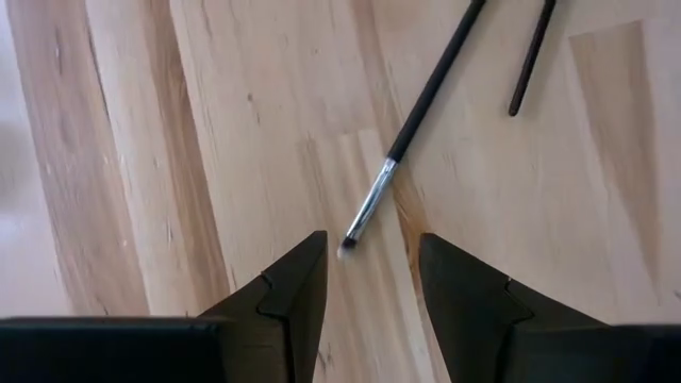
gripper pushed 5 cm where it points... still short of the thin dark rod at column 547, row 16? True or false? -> true
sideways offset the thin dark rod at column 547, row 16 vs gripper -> 8.3 cm right, approximately.
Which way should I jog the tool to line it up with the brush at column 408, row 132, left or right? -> Right, no doubt.
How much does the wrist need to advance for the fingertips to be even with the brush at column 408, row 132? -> 6.4 cm ahead.
